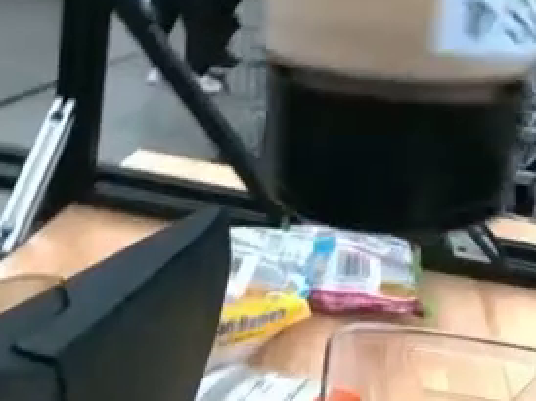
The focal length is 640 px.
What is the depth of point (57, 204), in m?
0.638
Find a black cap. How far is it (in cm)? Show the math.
Position in the image: (390, 149)
Endpoints: (387, 231), (396, 84)
Size in pixels = √((396 − 387)² + (231 − 84)²) = 147 px
Real size ≈ 2.1 cm
Depth = focal length × real size ÷ size in pixels = 640 × 2.1 ÷ 147 = 9.1 cm
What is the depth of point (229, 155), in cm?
63.8
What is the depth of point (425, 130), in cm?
8.3
